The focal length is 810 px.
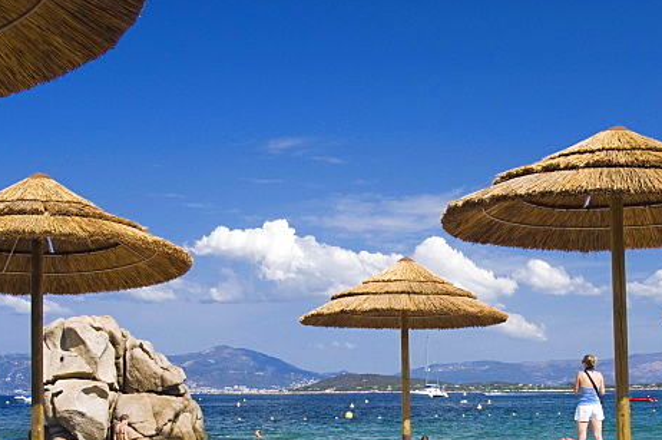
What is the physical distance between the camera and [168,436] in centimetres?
2740

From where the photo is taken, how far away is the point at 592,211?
23.2 ft

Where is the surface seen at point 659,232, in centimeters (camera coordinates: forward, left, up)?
(699, -298, -10)

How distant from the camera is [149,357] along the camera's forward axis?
1149 inches

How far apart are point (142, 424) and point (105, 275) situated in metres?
20.3

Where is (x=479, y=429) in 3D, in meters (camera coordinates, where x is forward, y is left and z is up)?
(38.32, -7.27, -10.29)

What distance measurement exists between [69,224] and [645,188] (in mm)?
4108

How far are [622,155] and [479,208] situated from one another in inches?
45.9

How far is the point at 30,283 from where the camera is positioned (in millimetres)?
7594

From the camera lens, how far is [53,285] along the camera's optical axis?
8.44m

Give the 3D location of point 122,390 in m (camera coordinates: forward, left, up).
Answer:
(29.17, 7.09, -6.01)

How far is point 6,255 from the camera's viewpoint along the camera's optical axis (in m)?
8.27

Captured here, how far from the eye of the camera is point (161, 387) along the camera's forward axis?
29.0m

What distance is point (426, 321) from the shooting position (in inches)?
428

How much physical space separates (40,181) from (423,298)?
185 inches

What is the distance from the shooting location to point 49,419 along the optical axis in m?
28.2

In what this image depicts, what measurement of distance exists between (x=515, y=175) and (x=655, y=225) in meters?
1.90

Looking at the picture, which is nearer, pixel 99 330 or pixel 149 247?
pixel 149 247

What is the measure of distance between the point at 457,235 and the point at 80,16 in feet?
12.5
